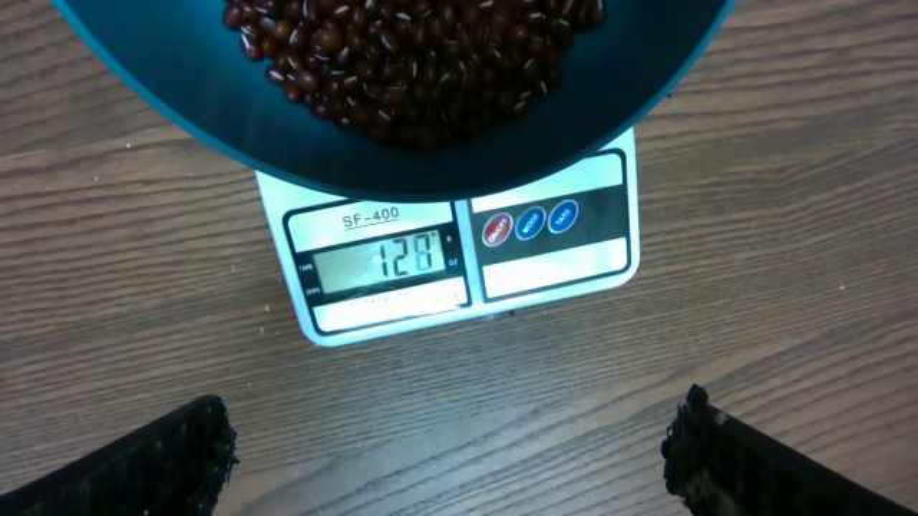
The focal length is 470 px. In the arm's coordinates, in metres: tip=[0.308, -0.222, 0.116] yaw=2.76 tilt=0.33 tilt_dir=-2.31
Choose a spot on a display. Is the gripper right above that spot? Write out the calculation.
Display: pixel (399, 257)
Where the gripper would land: (429, 299)
Offset right in the image ~ -0.013 m
Offset up in the image ~ 0.019 m
Image right, in the arm's axes = (cos(yaw), sin(yaw)) = (cos(2.76), sin(2.76)) = (-0.928, 0.372)
Image up, in the arm's axes = (-sin(yaw), cos(yaw)) = (-0.372, -0.928)
Move = offset right * image right + offset up * image up = -0.013 * (-0.928, 0.372) + 0.019 * (-0.372, -0.928) = (0.005, -0.022) m
New position = tip + move = (0.308, -0.222) + (0.005, -0.022) = (0.313, -0.244) m
Distance to move = sqrt(0.005**2 + (-0.022)**2) = 0.023 m
Lined up (within 0.02 m)? 0.023 >= 0.02, so no
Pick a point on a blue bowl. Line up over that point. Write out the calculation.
Blue bowl: pixel (164, 42)
Where the gripper would land: (429, 299)
Offset right in the image ~ -0.070 m
Offset up in the image ~ 0.084 m
Image right, in the arm's axes = (cos(yaw), sin(yaw)) = (cos(2.76), sin(2.76)) = (-0.928, 0.372)
Image up, in the arm's axes = (-sin(yaw), cos(yaw)) = (-0.372, -0.928)
Move = offset right * image right + offset up * image up = -0.070 * (-0.928, 0.372) + 0.084 * (-0.372, -0.928) = (0.034, -0.104) m
New position = tip + move = (0.308, -0.222) + (0.034, -0.104) = (0.342, -0.326) m
Distance to move = sqrt(0.034**2 + (-0.104)**2) = 0.109 m
Lined up before the move (within 0.02 m)? 0.109 >= 0.02, so no
